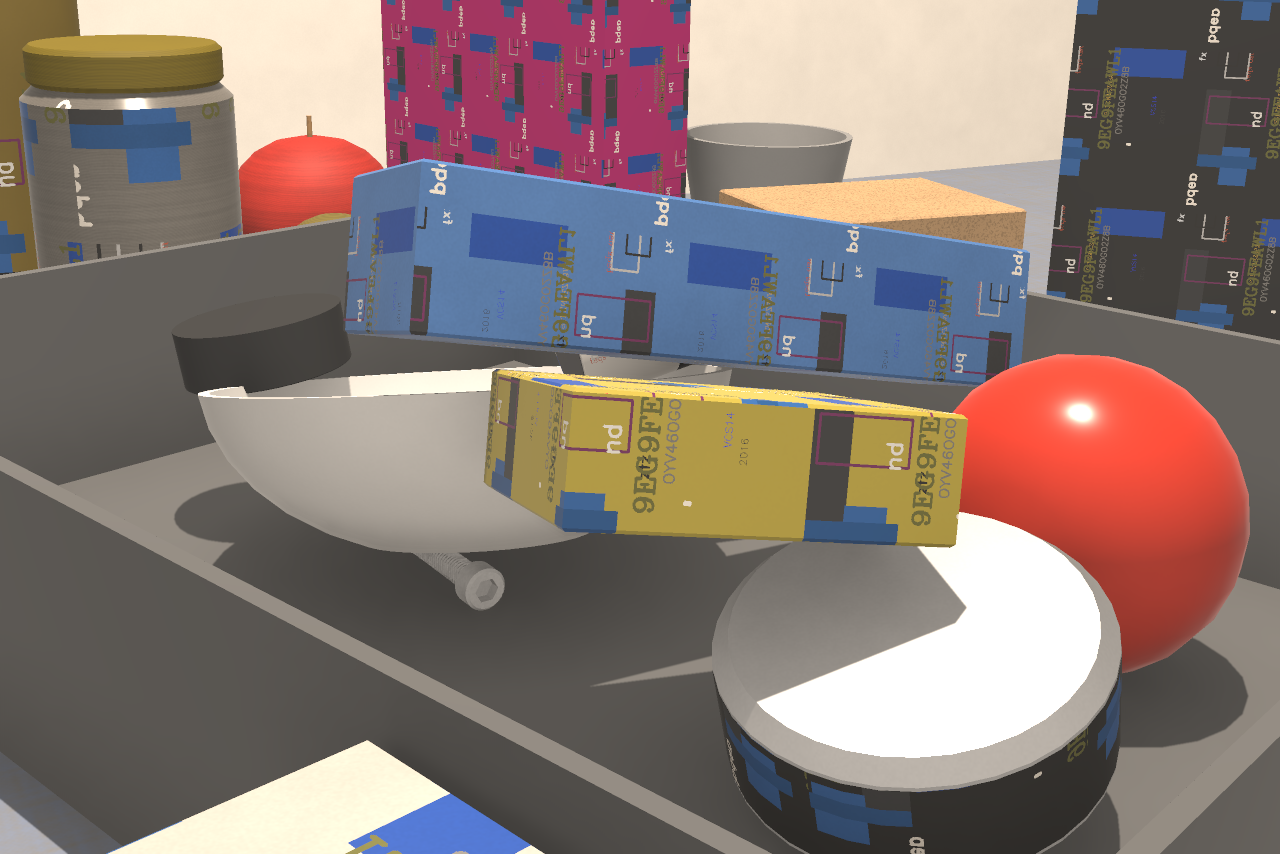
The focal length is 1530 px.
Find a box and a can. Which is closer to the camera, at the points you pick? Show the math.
Box: at (672, 279), depth ≈ 37.4 cm
Can: at (921, 694), depth ≈ 30.3 cm
Compare the depths: 30.3 < 37.4
Closer to the camera: can
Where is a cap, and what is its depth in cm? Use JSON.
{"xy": [262, 343], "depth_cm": 44.8}
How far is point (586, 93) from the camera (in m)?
0.718
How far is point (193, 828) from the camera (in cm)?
21.7
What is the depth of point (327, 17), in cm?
94.7
